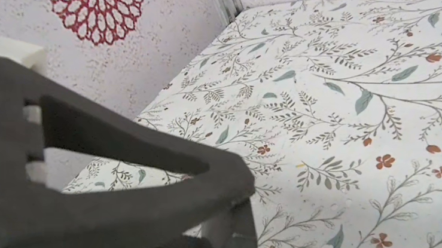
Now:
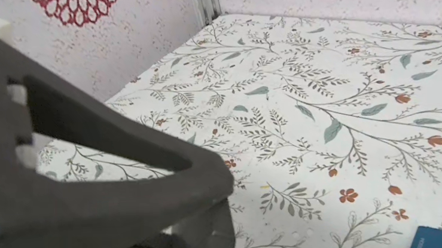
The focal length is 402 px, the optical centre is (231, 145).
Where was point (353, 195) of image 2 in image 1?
[390, 160]
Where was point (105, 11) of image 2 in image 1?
[132, 26]
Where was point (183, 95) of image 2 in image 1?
[213, 93]
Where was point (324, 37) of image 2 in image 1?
[347, 12]
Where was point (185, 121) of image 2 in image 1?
[217, 116]
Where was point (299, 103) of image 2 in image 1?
[328, 80]
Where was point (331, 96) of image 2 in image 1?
[359, 68]
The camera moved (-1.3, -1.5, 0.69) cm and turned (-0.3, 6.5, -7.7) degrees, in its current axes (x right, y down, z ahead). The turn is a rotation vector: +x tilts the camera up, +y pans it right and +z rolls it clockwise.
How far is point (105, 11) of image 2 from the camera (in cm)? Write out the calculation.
In image 1: (132, 26)
Lens distortion: small, but non-square pixels can throw off triangulation
Depth by eye ≈ 66.1 cm
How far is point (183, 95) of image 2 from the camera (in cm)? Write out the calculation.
In image 1: (213, 93)
Lens distortion: small
Without the rotation = (213, 93) rotated by (0.3, -6.5, 7.7) degrees = (174, 85)
Shift in y = 85 − 95 = -10 px
Pixels from centre = 85 − 145 = -60 px
Depth = (focal length × move down − pixels from centre × move ahead) / shift = (402 × (-1.5) − (-60) × 0.69) / (-10) = (-603 − (-41.4)) / (-10) = -561.6 / (-10) = 56.2 cm
